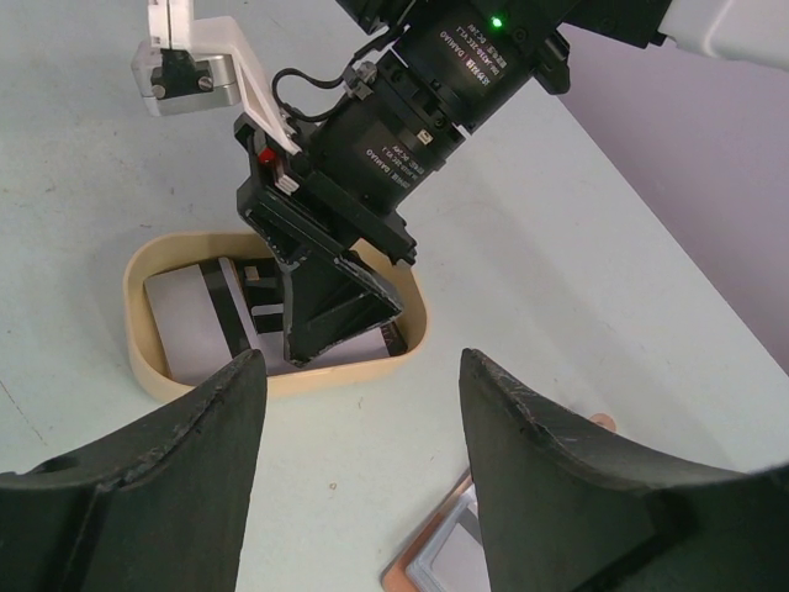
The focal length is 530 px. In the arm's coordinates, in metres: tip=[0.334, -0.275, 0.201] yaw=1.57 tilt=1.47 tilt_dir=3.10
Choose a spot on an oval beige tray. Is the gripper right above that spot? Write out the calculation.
Oval beige tray: at (181, 249)
Going straight down, the gripper lands at: (235, 502)
Gap right in the picture ≈ -0.057 m
Gap up in the picture ≈ 0.141 m
Picture right, in the arm's axes = (cos(yaw), sin(yaw)) = (cos(1.57), sin(1.57)) = (0.001, 1.000)
Picture up, in the arm's axes = (-sin(yaw), cos(yaw)) = (-1.000, 0.001)
Move = gap right × picture right + gap up × picture up = -0.057 × (0.001, 1.000) + 0.141 × (-1.000, 0.001) = (-0.141, -0.057) m
New position = tip + move = (0.334, -0.275) + (-0.141, -0.057) = (0.193, -0.332) m
Length of the move = √((-0.141)² + (-0.057)²) = 0.152 m
Lined up (within 0.02 m)? 0.152 ≥ 0.02, so no
